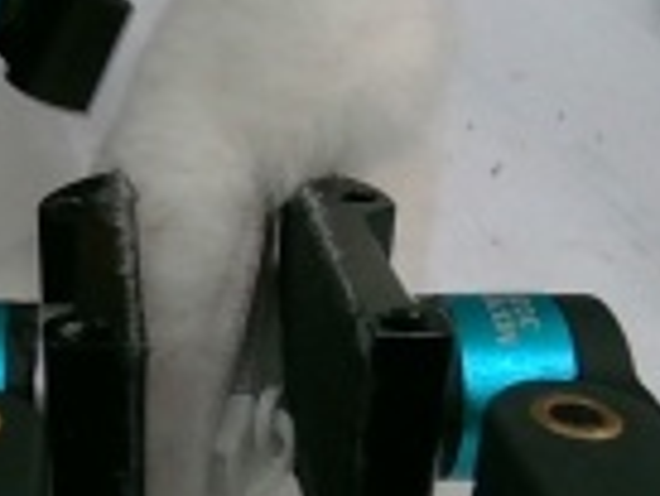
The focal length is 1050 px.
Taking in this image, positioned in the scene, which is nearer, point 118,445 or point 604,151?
point 118,445

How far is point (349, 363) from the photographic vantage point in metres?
0.09

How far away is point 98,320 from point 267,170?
2.9 cm

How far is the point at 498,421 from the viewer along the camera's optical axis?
0.256ft

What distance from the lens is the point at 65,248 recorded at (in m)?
0.10

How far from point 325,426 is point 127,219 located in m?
0.03

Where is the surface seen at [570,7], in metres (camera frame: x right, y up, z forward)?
(0.076, 0.079, 0.374)

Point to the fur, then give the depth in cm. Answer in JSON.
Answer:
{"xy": [286, 55], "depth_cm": 10.7}

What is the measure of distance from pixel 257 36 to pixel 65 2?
0.07 meters

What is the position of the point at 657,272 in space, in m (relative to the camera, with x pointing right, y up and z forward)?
(0.075, -0.006, 0.267)

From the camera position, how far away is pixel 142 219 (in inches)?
4.00

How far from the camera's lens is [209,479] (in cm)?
10.2

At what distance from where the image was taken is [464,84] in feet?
1.07

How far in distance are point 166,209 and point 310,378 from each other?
0.02 m

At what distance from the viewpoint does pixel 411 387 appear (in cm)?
8.6

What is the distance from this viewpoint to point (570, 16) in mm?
368
